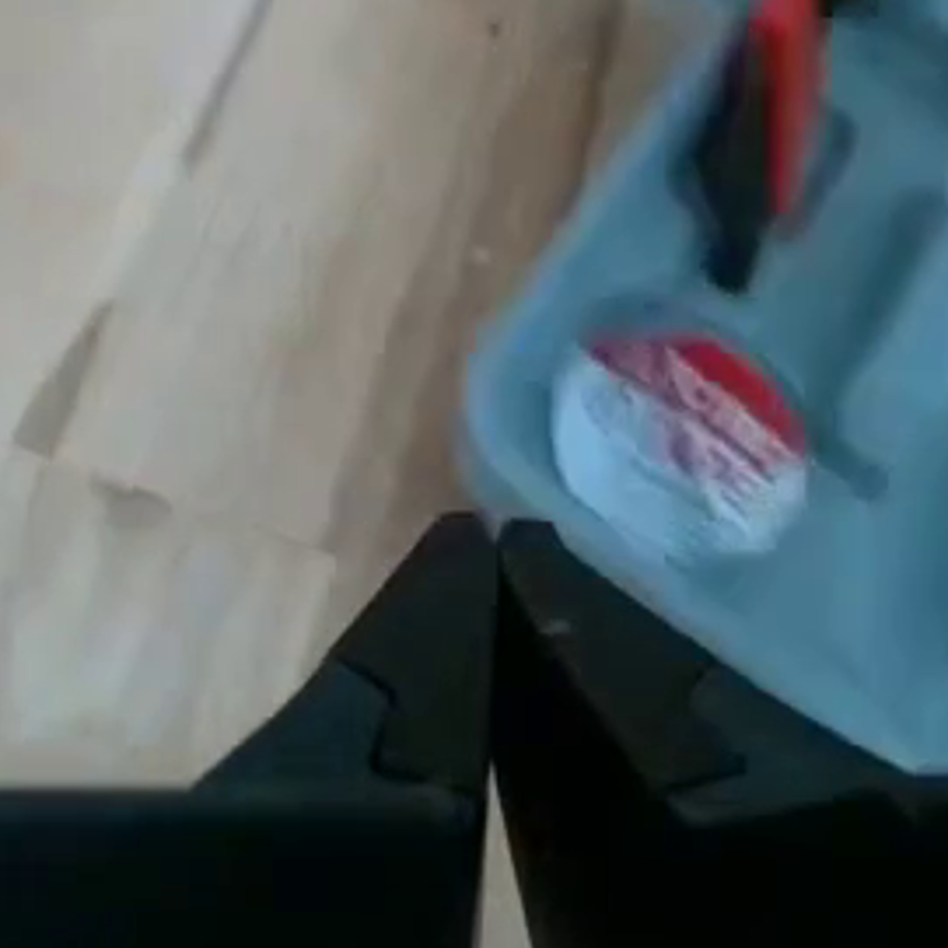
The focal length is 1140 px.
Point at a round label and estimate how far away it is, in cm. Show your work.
Position in the image: (683, 460)
Endpoints: (680, 337), (680, 557)
Span in the image = 557 - 337 = 220 px
Actual span ≈ 3.0 cm
Depth = focal length * actual span / span in the image = 1140 * 3.0 / 220 = 15.5 cm
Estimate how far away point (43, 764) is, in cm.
12.9
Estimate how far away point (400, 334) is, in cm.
16.0
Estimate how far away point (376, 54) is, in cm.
17.7
